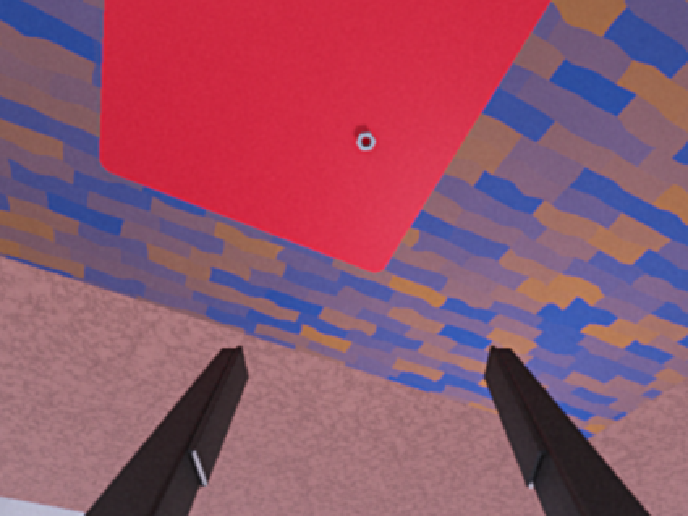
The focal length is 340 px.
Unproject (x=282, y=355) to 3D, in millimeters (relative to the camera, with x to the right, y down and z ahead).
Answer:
(-331, 532, 1925)

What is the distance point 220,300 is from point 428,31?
0.401 meters

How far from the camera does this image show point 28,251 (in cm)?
45.1

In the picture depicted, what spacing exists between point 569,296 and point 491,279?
111 mm

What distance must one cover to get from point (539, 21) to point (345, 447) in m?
2.689

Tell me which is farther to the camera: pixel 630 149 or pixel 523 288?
pixel 523 288

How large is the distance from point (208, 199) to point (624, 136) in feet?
1.434

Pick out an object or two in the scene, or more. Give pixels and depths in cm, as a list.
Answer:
- nut [361, 144]: 33.0 cm

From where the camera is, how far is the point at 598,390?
539mm

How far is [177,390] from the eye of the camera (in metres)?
2.185

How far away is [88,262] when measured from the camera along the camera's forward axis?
455mm

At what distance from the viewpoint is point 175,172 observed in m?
0.370

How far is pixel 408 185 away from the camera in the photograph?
35.8cm

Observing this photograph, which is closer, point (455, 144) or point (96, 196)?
point (455, 144)

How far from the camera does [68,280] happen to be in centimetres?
170.5

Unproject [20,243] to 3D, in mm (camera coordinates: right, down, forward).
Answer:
(-400, -20, 444)

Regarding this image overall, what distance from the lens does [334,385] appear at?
2.060 meters

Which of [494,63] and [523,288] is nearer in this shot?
[494,63]
